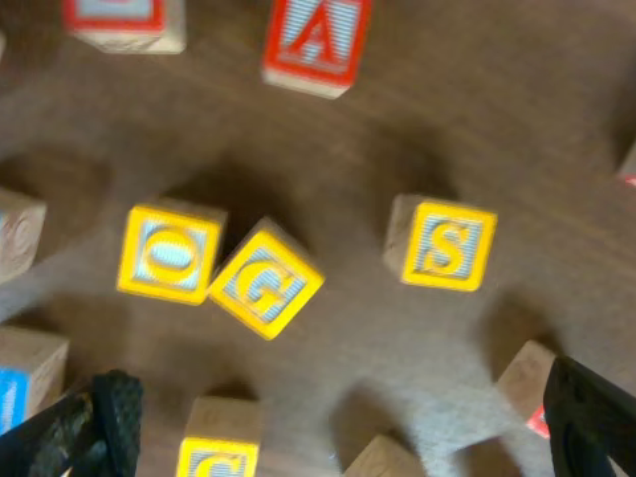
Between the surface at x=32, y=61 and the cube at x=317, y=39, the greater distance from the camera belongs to the surface at x=32, y=61.
